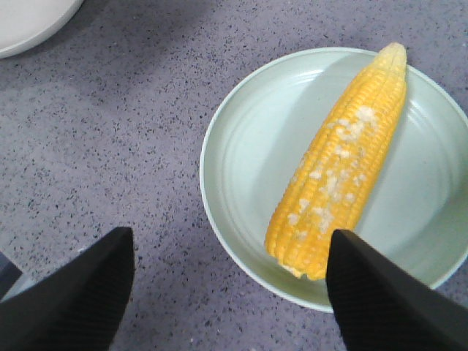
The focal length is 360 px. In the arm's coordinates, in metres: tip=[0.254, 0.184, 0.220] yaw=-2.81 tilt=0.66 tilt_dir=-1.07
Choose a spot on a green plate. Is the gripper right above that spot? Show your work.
Green plate: at (234, 145)
Going straight down, the gripper lands at: (253, 260)
Gap right in the image: about -0.016 m
Gap up in the image: about 0.085 m
Image right, in the arm's axes = (cos(yaw), sin(yaw)) = (cos(-2.81), sin(-2.81)) = (-0.946, -0.326)
Image up, in the arm's axes = (-sin(yaw), cos(yaw)) = (0.326, -0.946)
Move = gap right * image right + gap up * image up = -0.016 * (-0.946, -0.326) + 0.085 * (0.326, -0.946) = (0.043, -0.075) m
Goal = tip + move = (0.254, 0.184) + (0.043, -0.075) = (0.297, 0.109) m
Distance to move = sqrt(0.043^2 + (-0.075)^2) = 0.086 m
Lined up (within 0.02 m)? 0.086 >= 0.02, so no
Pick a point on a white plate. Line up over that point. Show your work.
White plate: at (29, 22)
Going straight down, the gripper lands at: (253, 260)
Gap right in the image: about -0.209 m
Gap up in the image: about 0.214 m
Image right, in the arm's axes = (cos(yaw), sin(yaw)) = (cos(-2.81), sin(-2.81)) = (-0.946, -0.326)
Image up, in the arm's axes = (-sin(yaw), cos(yaw)) = (0.326, -0.946)
Move = gap right * image right + gap up * image up = -0.209 * (-0.946, -0.326) + 0.214 * (0.326, -0.946) = (0.267, -0.134) m
Goal = tip + move = (0.254, 0.184) + (0.267, -0.134) = (0.521, 0.050) m
Distance to move = sqrt(0.267^2 + (-0.134)^2) = 0.299 m
Lined up before the move (within 0.02 m)? 0.299 >= 0.02, so no
